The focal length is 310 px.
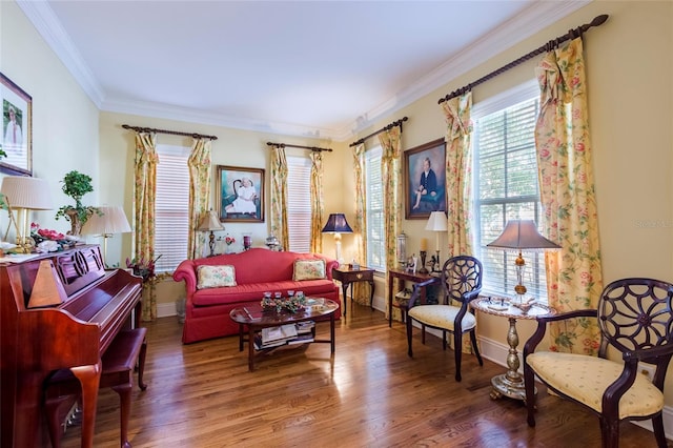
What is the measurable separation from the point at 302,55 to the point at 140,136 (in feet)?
8.92

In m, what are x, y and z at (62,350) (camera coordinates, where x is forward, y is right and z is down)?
(1.43, -1.29, 0.59)

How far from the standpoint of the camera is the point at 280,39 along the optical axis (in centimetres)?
289

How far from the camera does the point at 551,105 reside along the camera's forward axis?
7.97 feet

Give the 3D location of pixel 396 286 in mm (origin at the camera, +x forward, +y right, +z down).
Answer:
(4223, 836, 865)

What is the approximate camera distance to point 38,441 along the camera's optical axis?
154 centimetres

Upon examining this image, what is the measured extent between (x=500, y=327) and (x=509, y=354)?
0.52 meters

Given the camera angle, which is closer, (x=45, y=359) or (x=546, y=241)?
(x=45, y=359)

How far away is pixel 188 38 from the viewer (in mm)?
2879

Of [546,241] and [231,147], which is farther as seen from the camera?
[231,147]

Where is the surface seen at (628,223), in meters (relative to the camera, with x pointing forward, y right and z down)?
(2.10, 2.00, 0.00)

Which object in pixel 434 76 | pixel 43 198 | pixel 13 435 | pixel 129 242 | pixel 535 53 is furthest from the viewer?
pixel 129 242

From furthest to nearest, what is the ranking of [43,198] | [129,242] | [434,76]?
[129,242]
[434,76]
[43,198]

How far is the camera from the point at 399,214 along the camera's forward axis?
426cm

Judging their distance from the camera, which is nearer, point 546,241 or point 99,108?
point 546,241

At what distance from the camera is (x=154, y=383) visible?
258 cm

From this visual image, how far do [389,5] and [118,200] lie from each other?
4.19 meters

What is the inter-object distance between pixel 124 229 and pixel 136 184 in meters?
1.65

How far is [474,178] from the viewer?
324 cm

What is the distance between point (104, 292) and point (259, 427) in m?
1.46

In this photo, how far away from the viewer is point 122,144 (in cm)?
432

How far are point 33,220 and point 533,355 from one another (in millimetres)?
3835

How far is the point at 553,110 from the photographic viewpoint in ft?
7.93
